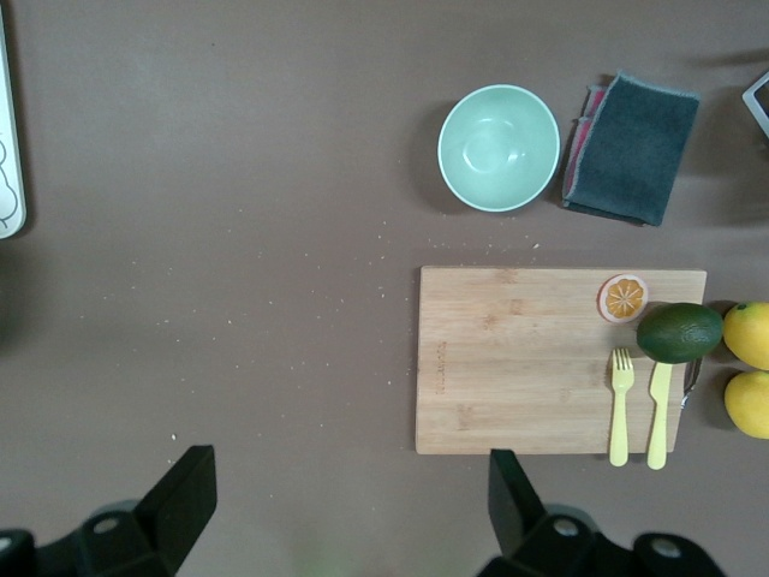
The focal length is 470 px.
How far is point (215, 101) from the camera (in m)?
0.489
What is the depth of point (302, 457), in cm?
59.5
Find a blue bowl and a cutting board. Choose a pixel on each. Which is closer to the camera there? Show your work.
Blue bowl: pixel (498, 141), depth ≈ 48.6 cm
Cutting board: pixel (517, 341), depth ≈ 54.3 cm
Depths: 48.6 < 54.3
Answer: blue bowl
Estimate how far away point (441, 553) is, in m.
0.635
